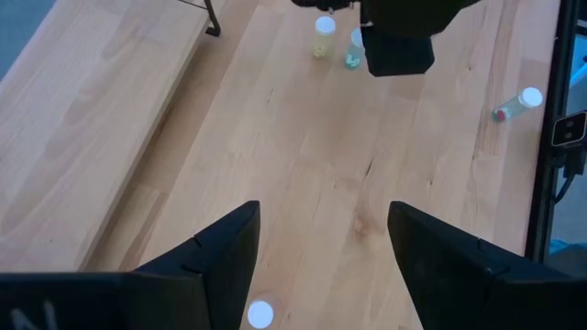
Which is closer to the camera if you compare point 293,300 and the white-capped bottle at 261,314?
The white-capped bottle at 261,314
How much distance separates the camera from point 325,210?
39.4 centimetres
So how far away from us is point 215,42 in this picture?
44.6 centimetres
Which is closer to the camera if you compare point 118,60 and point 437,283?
Point 437,283
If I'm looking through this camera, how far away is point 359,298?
37.0 centimetres
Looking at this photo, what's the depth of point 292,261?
37.6 centimetres
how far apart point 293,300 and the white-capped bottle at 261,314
7.1 centimetres
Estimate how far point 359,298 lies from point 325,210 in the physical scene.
11.7 centimetres
